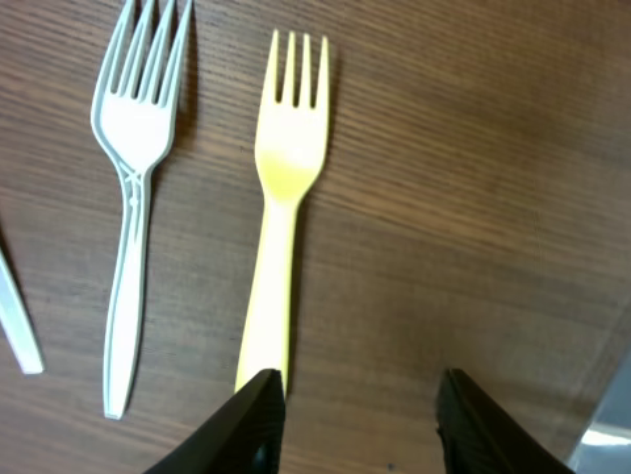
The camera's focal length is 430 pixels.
* **forward reach from the fingertips to the fork at <136, 98>:** 3.2in.
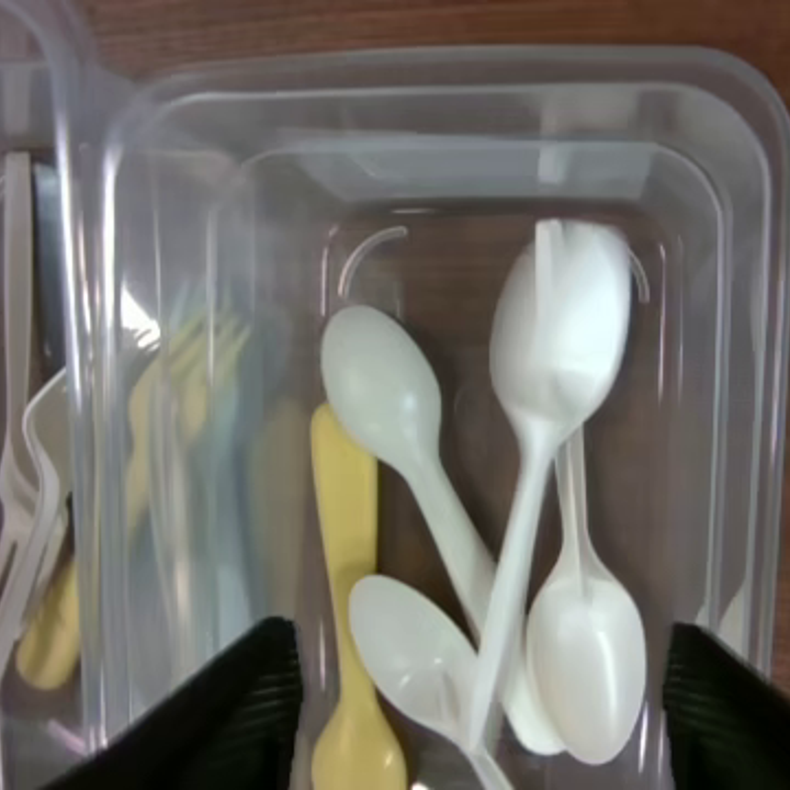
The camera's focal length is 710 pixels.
* **forward reach from the fingertips to the yellow spoon at <358, 758>:** 3.9in.
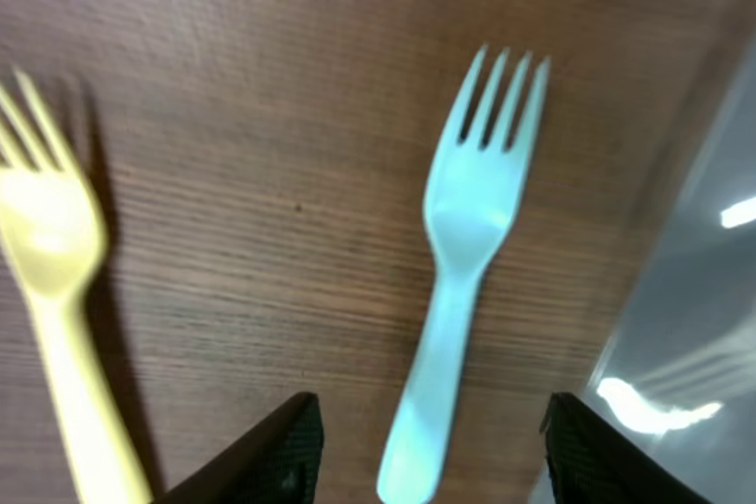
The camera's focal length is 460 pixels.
* **forward reach from the fingertips to the fork at <480, 167>:** 1.9in.
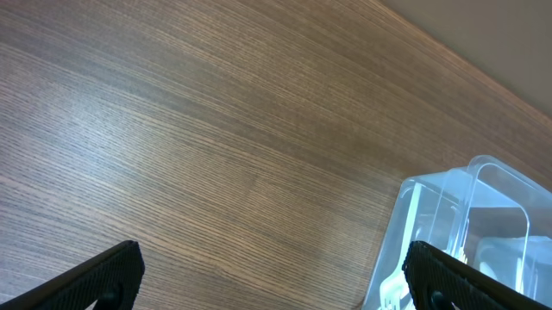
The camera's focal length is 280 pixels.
* **forward reach from the fingertips to the white plastic fork at <393, 284>:** 5.7in.
